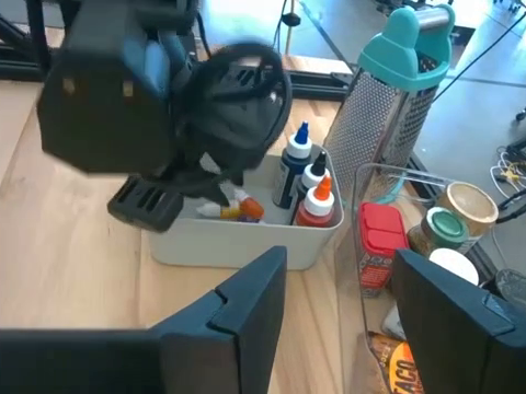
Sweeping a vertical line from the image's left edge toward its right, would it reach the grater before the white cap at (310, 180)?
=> no
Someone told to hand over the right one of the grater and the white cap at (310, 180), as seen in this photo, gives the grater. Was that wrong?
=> no
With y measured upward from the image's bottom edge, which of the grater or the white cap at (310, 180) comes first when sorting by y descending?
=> the grater
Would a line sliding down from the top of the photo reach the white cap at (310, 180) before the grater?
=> no
